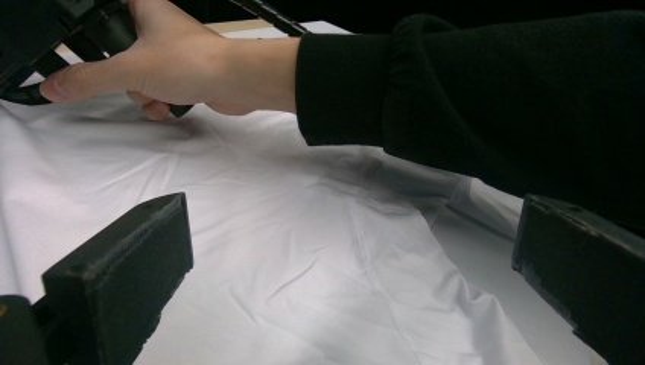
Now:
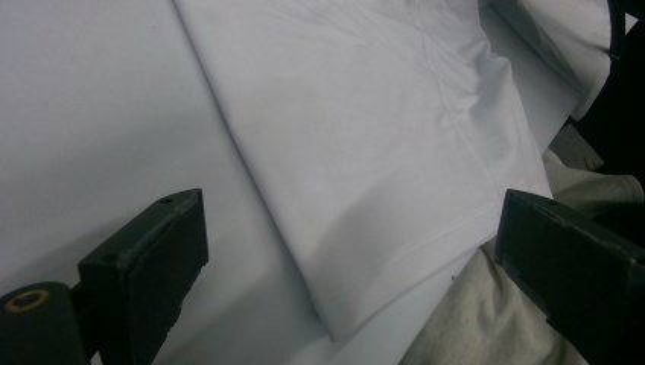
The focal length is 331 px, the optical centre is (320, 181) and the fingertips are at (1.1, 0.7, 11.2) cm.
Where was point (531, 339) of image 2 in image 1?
out of view
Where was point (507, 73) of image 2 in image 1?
[497, 311]
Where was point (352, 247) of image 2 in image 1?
out of view
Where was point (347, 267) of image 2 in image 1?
out of view
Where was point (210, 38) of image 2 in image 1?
out of view
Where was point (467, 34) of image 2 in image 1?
[435, 269]
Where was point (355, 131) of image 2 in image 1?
out of view
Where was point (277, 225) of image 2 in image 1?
out of view
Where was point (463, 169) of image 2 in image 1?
out of view
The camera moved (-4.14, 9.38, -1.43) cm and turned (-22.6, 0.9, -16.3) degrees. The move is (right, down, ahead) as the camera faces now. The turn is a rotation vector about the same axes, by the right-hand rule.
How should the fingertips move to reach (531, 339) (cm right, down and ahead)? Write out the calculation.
Same point in image 1: out of view, so can't triangulate
Depth: about 23.4 cm
Right of the camera: about 15.1 cm
Down from the camera: about 11.3 cm
From the fingertips = (right, down, depth) - fingertips = (15.1, 11.3, 23.4) - (1.1, 0.7, 11.2) = (14.0, 10.6, 12.2) cm
Would closing now pinch that exact spot? no
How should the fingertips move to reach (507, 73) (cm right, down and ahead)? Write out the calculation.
Same point in image 1: (497, 311)
Lens distortion: small
Corrected for the turn = (497, 311) rotated by (22.6, -0.9, 16.3) degrees = (453, 214)
Parallax in y = 214 - 73 = 141 px
Pixels from centre = 214 - 181 = 33 px
Depth = (focal length * move down - pixels from centre * move ahead) / parallax = (331 * 9.38 - 33 * (-1.43)) / 141 = (3104.78 - (-47.19)) / 141 = 3151.97 / 141 = 22.4 cm
Right of the camera: about 12.8 cm
Down from the camera: about -7.4 cm
From the fingertips = (right, down, depth) - fingertips = (12.8, -7.4, 22.4) - (1.1, 0.7, 11.2) = (11.7, -8.1, 11.2) cm
Would closing now pinch that exact spot? no
